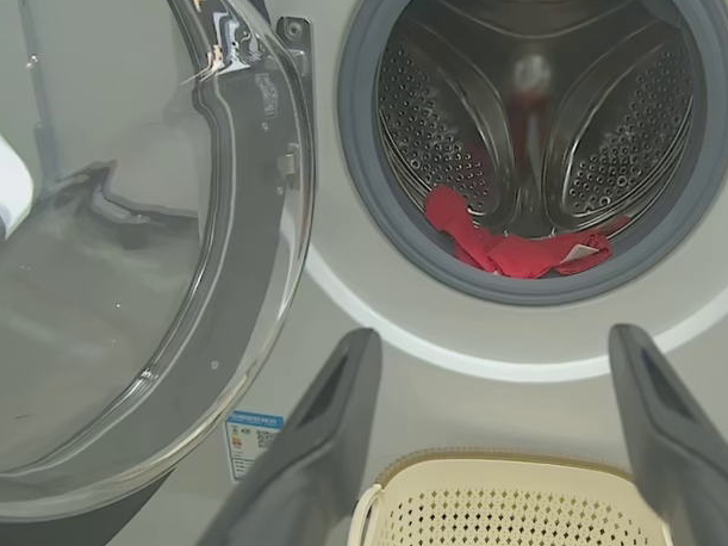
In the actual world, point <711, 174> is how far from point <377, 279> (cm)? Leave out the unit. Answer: 26.8
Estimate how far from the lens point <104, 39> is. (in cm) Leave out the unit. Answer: 25.4
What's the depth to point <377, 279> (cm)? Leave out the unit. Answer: 47.4
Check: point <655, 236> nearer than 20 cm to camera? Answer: no
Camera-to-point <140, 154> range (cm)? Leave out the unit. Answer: 27.9
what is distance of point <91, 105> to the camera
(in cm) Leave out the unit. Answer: 26.0
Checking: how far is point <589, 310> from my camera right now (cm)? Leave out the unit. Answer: 45.7
